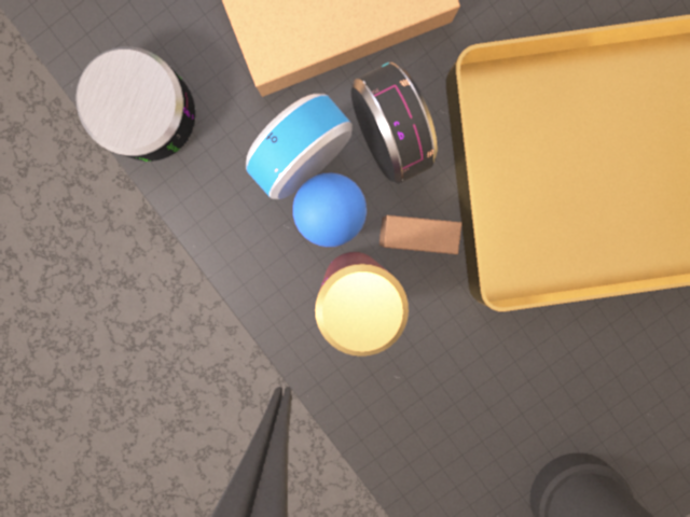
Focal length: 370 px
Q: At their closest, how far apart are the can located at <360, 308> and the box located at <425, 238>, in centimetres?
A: approximately 1.3 cm
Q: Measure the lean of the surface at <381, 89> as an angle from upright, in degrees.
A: approximately 64 degrees
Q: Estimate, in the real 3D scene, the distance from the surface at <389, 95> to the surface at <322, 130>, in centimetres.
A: approximately 5.0 cm
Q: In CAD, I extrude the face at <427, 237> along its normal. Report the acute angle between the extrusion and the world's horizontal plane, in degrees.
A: approximately 90 degrees
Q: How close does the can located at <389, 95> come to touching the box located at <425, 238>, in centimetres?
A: approximately 2.6 cm
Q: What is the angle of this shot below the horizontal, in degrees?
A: approximately 86 degrees
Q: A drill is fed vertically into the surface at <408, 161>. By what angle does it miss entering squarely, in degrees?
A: approximately 49 degrees
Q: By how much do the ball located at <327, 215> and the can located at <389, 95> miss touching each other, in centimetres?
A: approximately 2.5 cm
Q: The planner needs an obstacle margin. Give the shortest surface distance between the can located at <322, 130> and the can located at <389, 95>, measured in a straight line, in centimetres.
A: approximately 1.1 cm
